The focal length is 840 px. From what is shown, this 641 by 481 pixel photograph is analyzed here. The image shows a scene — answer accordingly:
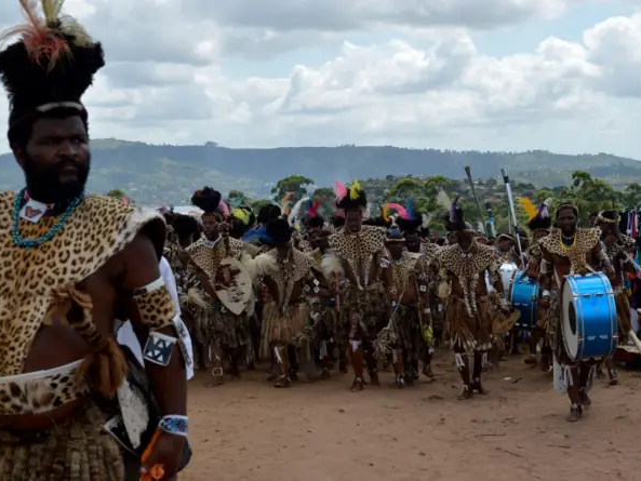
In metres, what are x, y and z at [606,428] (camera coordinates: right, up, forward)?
(2.58, -1.69, 7.55)

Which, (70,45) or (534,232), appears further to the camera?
(534,232)

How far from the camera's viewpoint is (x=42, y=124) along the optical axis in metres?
2.57

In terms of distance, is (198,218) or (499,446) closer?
(499,446)

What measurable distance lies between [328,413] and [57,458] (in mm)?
6168

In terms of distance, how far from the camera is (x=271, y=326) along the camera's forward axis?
10061 millimetres

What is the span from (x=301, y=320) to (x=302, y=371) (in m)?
0.95

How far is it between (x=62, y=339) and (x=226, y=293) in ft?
25.5

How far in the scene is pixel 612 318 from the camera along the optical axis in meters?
7.57

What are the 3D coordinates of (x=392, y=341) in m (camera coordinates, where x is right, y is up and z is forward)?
(0.82, -1.13, 9.45)

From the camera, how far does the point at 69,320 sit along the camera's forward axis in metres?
2.35

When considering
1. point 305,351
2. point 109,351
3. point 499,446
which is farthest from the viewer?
point 305,351

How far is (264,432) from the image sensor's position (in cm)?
784

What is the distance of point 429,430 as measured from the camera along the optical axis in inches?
308

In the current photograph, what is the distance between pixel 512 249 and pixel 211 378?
5513 mm

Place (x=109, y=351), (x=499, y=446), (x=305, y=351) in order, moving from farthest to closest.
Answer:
(x=305, y=351) > (x=499, y=446) > (x=109, y=351)

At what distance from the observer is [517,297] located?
11.0 meters

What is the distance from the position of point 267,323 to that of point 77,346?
7.72 metres

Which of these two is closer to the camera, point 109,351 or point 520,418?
point 109,351

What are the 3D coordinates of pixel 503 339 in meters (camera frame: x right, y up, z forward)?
(2.48, -1.35, 11.38)

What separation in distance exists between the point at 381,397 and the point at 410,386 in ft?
2.42

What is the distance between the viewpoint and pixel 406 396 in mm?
9363

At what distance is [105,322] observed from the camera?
2533 millimetres
